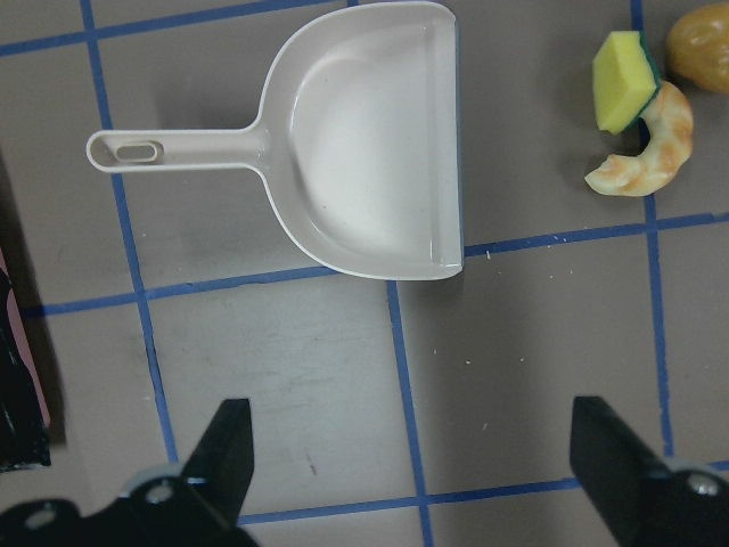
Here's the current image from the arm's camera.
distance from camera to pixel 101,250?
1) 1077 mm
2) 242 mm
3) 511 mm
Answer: 3) 511 mm
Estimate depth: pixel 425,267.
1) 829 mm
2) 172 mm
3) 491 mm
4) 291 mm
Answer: 3) 491 mm
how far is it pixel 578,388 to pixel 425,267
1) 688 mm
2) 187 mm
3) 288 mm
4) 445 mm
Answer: 2) 187 mm
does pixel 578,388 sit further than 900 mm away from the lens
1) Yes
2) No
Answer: 2) No
